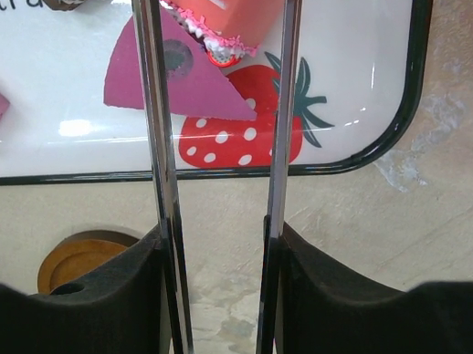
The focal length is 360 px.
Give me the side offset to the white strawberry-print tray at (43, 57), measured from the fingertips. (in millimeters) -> 102 mm to the left.
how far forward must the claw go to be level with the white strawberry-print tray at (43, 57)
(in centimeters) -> About 10.1 cm.
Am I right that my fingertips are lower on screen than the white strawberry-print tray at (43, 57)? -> Yes.
